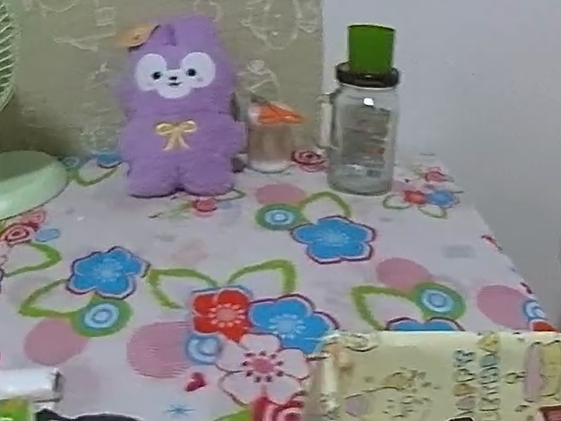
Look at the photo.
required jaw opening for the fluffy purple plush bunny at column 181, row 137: 0.12 m
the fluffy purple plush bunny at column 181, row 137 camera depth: 0.59 m
